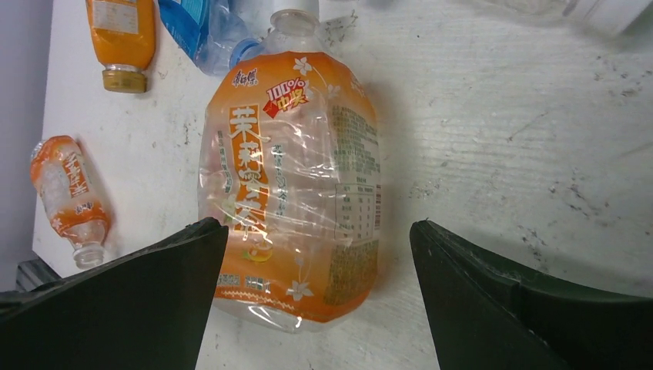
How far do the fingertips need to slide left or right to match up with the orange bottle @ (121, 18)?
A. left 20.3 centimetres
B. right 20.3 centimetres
A.
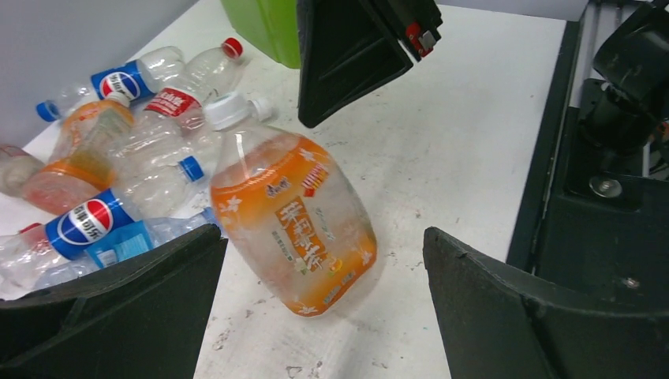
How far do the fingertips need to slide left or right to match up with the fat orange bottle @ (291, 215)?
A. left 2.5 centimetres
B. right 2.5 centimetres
A.
